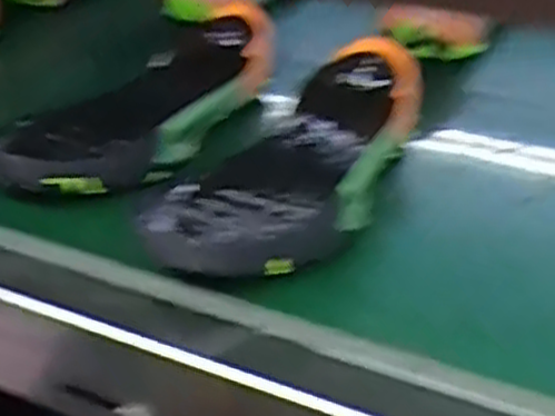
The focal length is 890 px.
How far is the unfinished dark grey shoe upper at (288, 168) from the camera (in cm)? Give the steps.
Edge pixels: (162, 265), (417, 60)
Actual size ≈ 21.9 cm
Size in pixels = √((417 - 162)² + (265 - 60)²) = 327 px
Distance = focal length × actual size / size in pixels = 890 × 21.9 / 327 = 59.6 cm
